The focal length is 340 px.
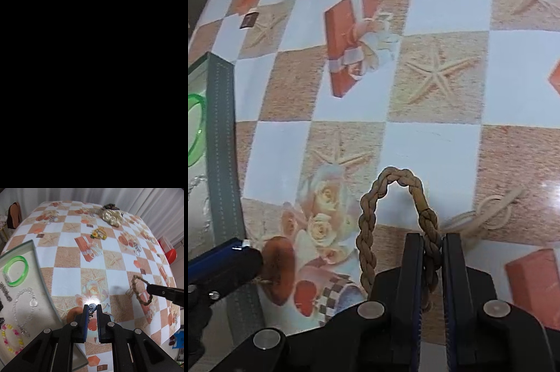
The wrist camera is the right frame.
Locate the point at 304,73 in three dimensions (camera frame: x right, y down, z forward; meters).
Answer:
(-0.060, -0.091, 0.265)

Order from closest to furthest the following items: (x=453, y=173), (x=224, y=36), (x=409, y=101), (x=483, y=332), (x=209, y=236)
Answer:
(x=483, y=332)
(x=453, y=173)
(x=409, y=101)
(x=209, y=236)
(x=224, y=36)

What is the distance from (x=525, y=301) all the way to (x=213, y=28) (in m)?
0.434

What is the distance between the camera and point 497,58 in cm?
19.0

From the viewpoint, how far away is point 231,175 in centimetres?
27.4

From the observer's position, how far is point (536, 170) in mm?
170

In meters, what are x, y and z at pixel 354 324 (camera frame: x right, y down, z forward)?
(-0.006, 0.033, 0.077)

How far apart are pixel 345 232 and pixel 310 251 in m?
0.032

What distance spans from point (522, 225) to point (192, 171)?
0.306 meters

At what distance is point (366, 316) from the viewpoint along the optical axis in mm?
80

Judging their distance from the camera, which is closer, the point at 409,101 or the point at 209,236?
the point at 409,101

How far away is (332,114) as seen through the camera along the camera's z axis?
243mm

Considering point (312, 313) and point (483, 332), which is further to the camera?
point (312, 313)

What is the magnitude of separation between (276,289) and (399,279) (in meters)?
0.178

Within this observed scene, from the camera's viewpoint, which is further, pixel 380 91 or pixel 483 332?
pixel 380 91

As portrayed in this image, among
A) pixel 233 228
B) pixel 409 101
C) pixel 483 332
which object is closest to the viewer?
pixel 483 332

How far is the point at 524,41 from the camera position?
7.18 inches

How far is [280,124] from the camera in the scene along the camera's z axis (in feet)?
0.879

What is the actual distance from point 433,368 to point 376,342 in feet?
0.432

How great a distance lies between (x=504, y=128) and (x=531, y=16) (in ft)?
0.270

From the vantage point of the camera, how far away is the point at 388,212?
210 millimetres

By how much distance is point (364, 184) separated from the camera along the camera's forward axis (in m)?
0.221

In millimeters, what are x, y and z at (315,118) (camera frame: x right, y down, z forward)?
(-45, -50, 250)
